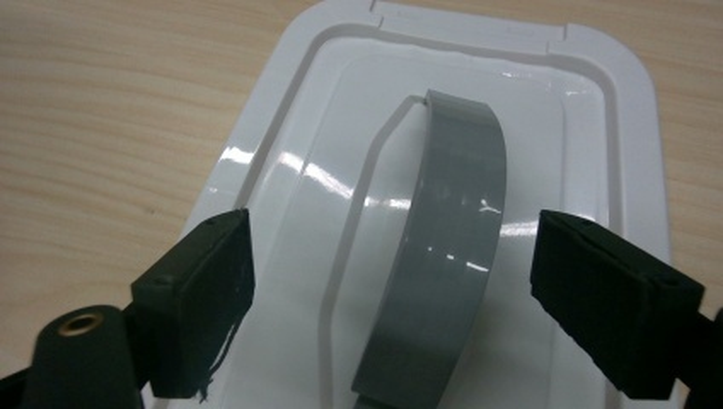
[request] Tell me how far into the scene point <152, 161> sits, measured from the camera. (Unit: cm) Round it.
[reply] About 17 cm.
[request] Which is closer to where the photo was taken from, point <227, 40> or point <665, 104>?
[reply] Point <665, 104>.
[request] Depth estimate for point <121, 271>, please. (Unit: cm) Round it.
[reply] About 15 cm.
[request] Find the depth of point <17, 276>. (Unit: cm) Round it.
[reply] About 15 cm.
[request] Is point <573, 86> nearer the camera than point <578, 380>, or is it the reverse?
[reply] Point <578, 380>.
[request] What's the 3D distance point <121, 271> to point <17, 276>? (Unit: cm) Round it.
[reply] About 4 cm.
